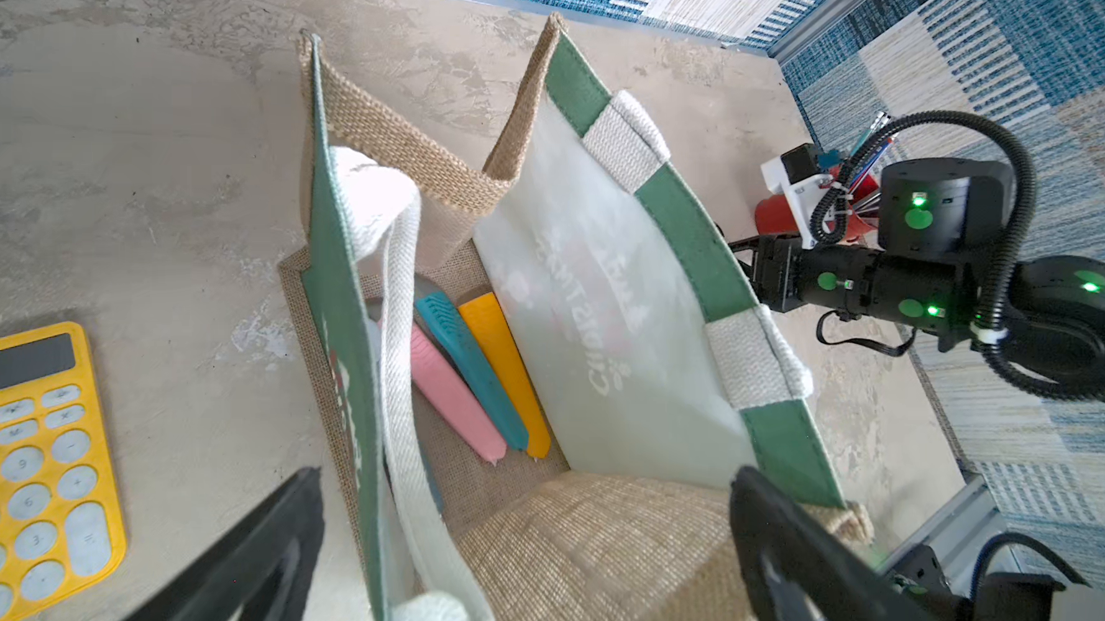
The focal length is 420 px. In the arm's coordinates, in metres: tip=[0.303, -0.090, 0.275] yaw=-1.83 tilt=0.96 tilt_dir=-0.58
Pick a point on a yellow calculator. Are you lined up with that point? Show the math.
Yellow calculator: pixel (37, 521)
Going straight down, the gripper lands at: (389, 460)
Error right in the image ≈ -0.180 m
Error up in the image ≈ -0.026 m
Image right, in the arm's axes = (cos(yaw), sin(yaw)) = (cos(-1.83), sin(-1.83)) = (-0.256, -0.967)
Image up, in the arm's axes = (-sin(yaw), cos(yaw)) = (0.967, -0.256)
Move = error right × image right + error up × image up = -0.180 × (-0.256, -0.967) + (-0.026) × (0.967, -0.256) = (0.021, 0.181) m
Target = tip + move = (0.303, -0.090) + (0.021, 0.181) = (0.324, 0.091) m
Length of the move = √(0.021² + 0.181²) = 0.182 m
Lined up (within 0.02 m)? 0.182 ≥ 0.02, so no
